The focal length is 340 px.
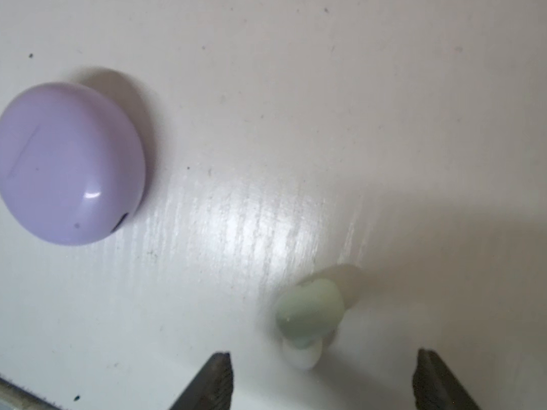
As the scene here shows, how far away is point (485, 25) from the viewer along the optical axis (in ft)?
0.258

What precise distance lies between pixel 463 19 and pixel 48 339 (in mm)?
186

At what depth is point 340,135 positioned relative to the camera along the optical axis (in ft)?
0.322

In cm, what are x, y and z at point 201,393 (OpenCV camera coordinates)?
(-1.5, 3.8, 8.1)

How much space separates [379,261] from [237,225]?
0.155ft

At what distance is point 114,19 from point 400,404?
0.150 metres

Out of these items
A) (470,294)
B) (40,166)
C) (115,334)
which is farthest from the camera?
(115,334)

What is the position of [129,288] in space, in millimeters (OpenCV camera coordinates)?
(-51, 28, 138)

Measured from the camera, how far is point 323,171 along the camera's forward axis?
102 mm

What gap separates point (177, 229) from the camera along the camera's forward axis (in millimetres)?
126

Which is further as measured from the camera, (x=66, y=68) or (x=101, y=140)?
(x=66, y=68)

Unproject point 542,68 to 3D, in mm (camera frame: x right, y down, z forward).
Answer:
(69, -33, 76)

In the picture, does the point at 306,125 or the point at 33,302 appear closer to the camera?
the point at 306,125

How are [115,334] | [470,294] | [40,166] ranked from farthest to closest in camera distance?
1. [115,334]
2. [40,166]
3. [470,294]

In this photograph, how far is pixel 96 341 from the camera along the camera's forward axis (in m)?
0.149

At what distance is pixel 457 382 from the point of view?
0.253 feet

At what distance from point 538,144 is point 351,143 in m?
0.050

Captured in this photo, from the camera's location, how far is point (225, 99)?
0.359 feet

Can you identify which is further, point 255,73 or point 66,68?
point 66,68

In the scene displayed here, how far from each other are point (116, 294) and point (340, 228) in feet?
0.295

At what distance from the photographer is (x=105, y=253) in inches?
5.47

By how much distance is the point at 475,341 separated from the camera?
0.094 metres

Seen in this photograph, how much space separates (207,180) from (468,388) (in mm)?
100
